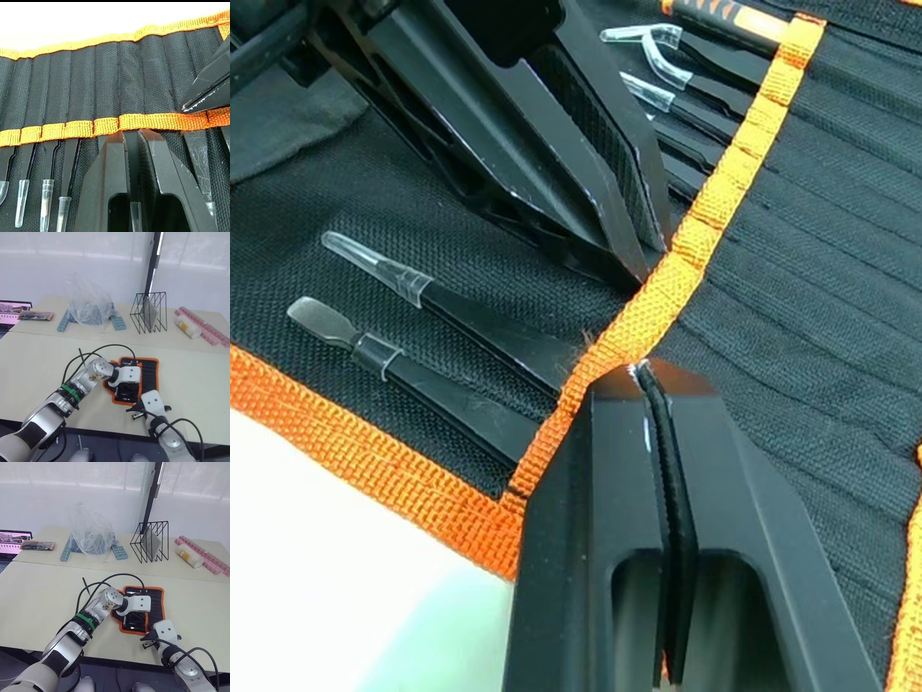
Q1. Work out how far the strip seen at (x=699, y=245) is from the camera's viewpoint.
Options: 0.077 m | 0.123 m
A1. 0.123 m

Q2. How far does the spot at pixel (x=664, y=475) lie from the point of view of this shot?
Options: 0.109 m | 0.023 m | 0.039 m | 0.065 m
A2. 0.065 m

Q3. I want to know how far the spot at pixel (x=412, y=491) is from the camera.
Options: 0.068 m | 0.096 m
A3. 0.096 m

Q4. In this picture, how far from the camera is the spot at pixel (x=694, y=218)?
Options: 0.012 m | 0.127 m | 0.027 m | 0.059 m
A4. 0.127 m

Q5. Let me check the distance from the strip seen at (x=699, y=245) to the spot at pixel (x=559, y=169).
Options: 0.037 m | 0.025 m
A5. 0.037 m

